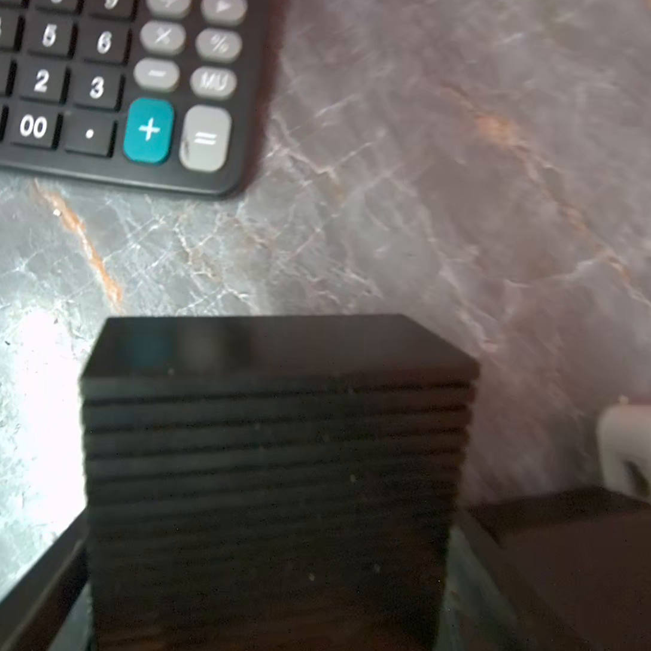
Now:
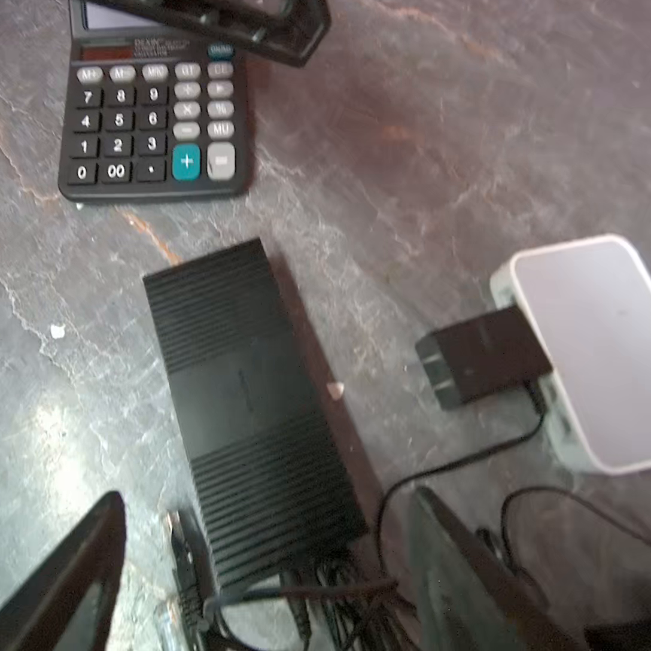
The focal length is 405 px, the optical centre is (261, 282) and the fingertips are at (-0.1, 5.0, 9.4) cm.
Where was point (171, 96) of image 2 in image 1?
[140, 7]
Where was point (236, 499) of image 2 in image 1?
out of view
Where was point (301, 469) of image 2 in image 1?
out of view
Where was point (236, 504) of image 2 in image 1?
out of view
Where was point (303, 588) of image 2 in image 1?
out of view
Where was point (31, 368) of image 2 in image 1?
out of view
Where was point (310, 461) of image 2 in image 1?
out of view
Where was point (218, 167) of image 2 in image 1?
[199, 148]
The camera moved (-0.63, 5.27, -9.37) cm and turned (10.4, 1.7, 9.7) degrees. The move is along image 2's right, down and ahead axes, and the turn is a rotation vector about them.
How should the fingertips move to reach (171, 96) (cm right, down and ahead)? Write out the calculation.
In image 1: (140, 7)
Lens distortion: small
Corrected for the turn = (140, 7) rotated by (-10.4, -1.7, -9.7) degrees = (103, 123)
Disparity in x = 103 - 171 = -68 px
Pixels from centre = 103 - 261 = -158 px
Depth = (focal length * move right - pixels from centre * move ahead) / disparity = (405 * (-0.63) - (-158) * (-9.37)) / (-68) = (-255.15 - 1480.46) / (-68) = -1735.61 / (-68) = 25.5 cm
Right of the camera ~ -5.7 cm
Down from the camera ~ -11.0 cm
From the fingertips = (right, down, depth) - fingertips = (-5.7, -11.0, 25.5) - (-0.1, 5.0, 9.4) = (-5.6, -16.0, 16.1) cm
If I closed now, would that point be between the fingertips? no
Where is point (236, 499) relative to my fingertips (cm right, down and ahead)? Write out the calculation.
In image 1: out of view, so can't triangulate
Depth ~ 17.4 cm
Right of the camera ~ -1.1 cm
Down from the camera ~ 8.7 cm
From the fingertips = (right, down, depth) - fingertips = (-1.1, 8.7, 17.4) - (-0.1, 5.0, 9.4) = (-1.0, 3.7, 8.0) cm
If I closed now, would that point be between the fingertips? no
